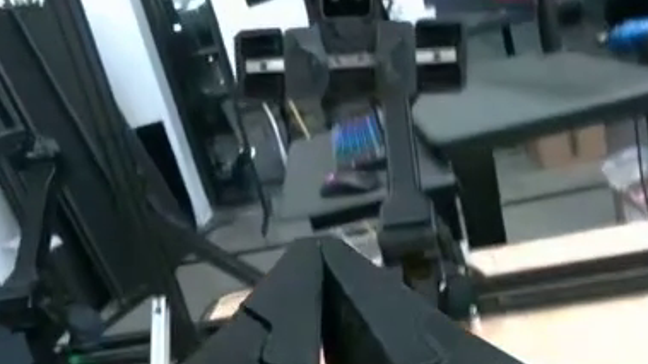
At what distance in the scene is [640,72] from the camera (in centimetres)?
119.7

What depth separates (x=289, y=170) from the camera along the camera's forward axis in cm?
141.2

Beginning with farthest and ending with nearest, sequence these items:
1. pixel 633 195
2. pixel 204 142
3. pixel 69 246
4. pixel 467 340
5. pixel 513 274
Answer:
pixel 204 142, pixel 69 246, pixel 633 195, pixel 513 274, pixel 467 340

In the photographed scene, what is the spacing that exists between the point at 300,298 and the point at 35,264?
87.7 cm

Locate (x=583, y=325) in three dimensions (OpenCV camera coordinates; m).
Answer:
(0.310, 0.173, 0.705)

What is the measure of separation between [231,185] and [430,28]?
373.7 cm

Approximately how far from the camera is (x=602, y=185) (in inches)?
122.21

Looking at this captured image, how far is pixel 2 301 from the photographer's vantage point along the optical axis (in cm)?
81.6

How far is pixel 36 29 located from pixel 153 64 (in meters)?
0.836

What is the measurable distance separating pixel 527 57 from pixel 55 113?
7.746 ft

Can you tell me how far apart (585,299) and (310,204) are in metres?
0.556

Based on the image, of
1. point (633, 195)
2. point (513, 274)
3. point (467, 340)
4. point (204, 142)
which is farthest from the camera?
point (204, 142)

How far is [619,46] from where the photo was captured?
8.905 ft

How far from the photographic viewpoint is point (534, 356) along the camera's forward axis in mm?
670

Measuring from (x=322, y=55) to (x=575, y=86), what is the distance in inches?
36.85

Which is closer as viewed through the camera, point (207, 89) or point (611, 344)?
point (611, 344)

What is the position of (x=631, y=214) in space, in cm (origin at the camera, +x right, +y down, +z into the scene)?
(137.1, 14.3, 263.2)

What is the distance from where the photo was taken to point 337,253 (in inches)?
3.81

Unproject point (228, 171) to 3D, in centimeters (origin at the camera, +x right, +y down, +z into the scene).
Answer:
(-72.4, -7.8, 408.4)

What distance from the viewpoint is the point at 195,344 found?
2.702 ft

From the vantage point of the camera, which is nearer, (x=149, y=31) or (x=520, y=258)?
(x=520, y=258)

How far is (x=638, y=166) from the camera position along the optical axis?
266.9cm
